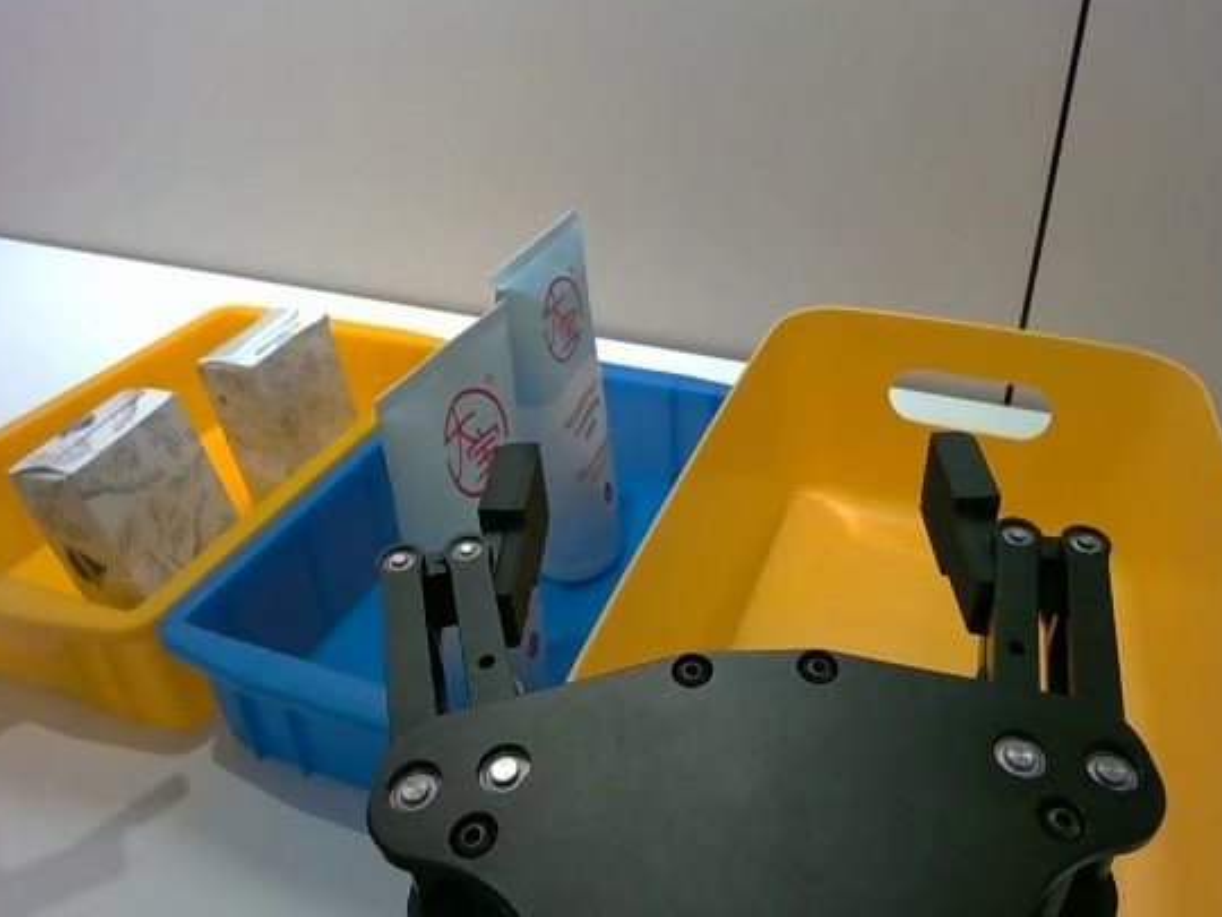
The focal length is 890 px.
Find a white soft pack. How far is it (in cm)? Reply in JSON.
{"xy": [121, 483], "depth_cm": 35.7}
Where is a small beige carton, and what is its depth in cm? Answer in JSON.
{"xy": [274, 399], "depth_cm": 43.6}
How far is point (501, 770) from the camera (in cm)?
11.2
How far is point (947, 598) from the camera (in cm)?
42.8
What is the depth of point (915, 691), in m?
0.117
